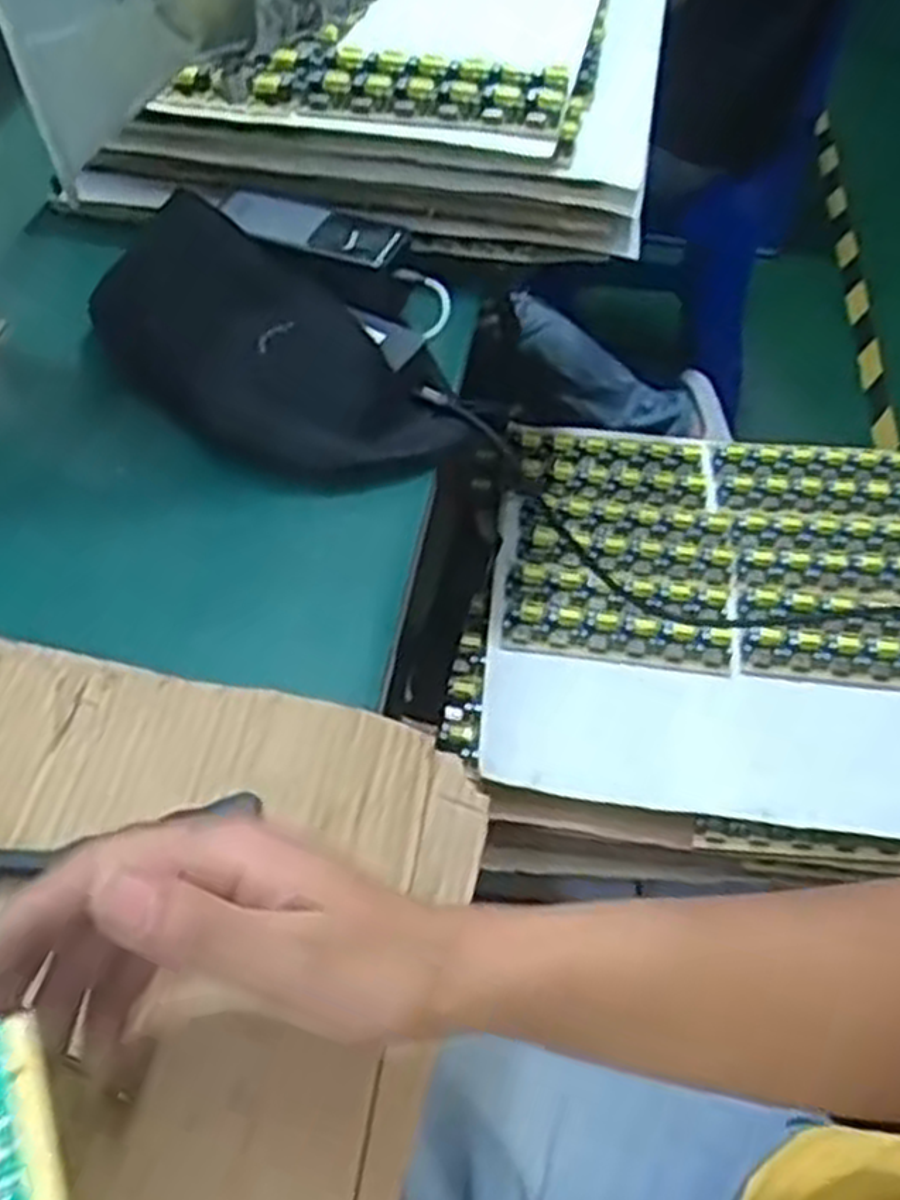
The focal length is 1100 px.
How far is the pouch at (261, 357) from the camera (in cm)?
64.7
